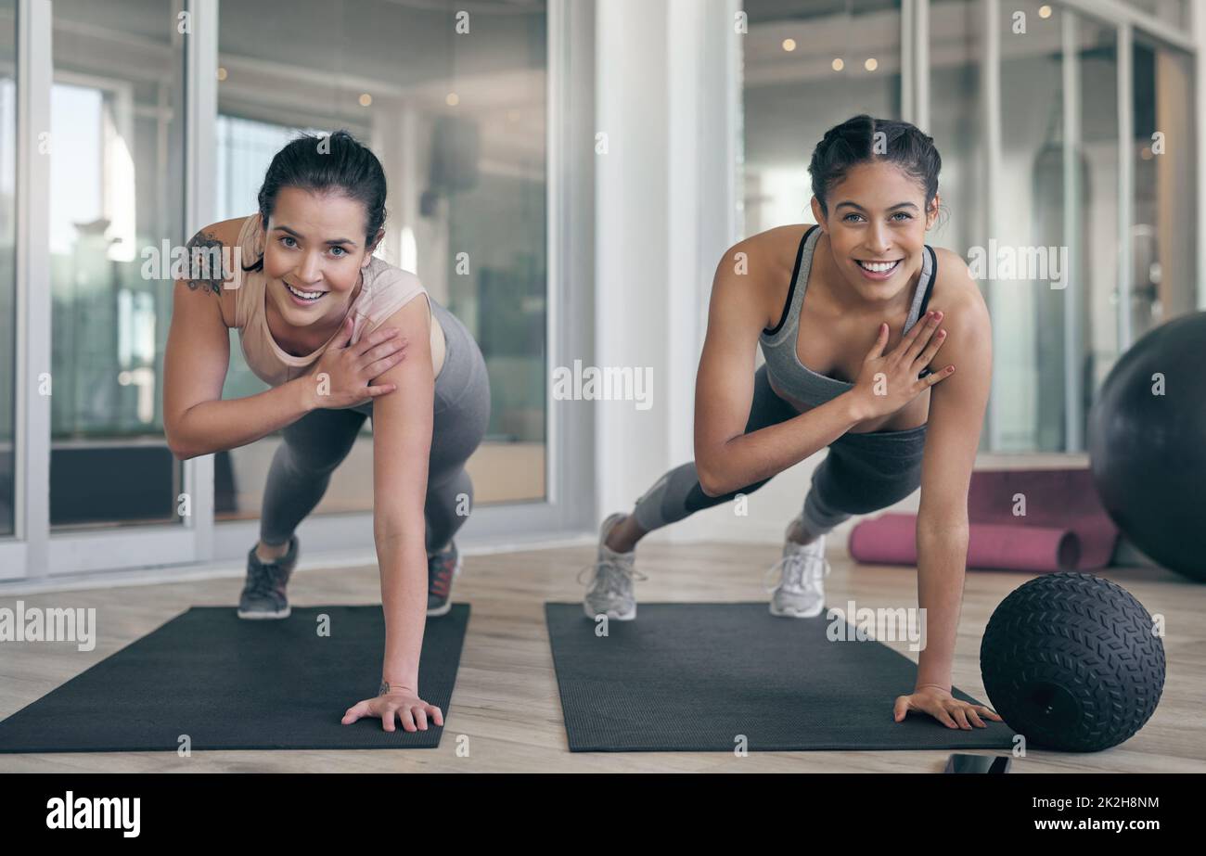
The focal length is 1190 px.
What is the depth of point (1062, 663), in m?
1.521
